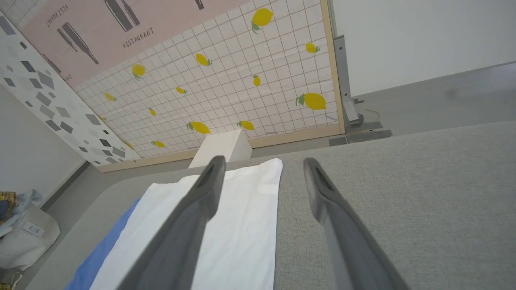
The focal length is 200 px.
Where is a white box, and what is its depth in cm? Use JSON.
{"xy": [228, 144], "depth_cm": 96.1}
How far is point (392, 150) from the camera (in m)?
0.332
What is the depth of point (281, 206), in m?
0.317
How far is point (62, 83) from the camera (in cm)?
102.7
